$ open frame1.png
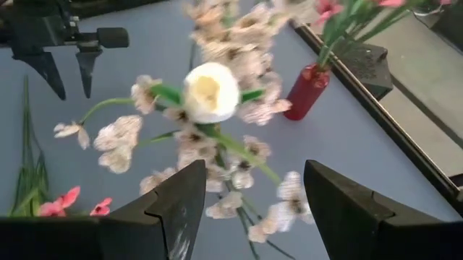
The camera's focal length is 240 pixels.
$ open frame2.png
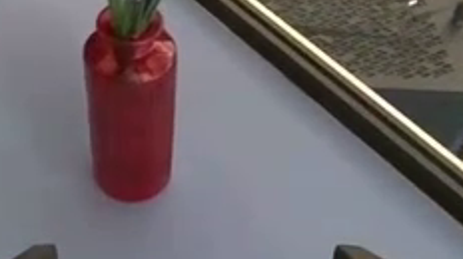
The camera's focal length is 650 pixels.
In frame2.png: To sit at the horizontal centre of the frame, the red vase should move right.
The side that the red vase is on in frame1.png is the right.
